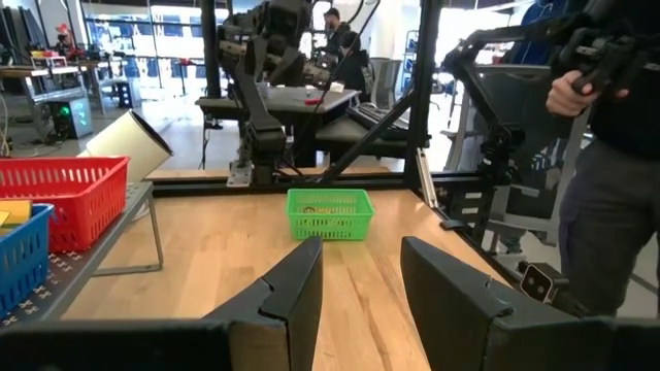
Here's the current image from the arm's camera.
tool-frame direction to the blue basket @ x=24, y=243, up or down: down
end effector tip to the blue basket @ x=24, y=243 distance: 25.8 cm
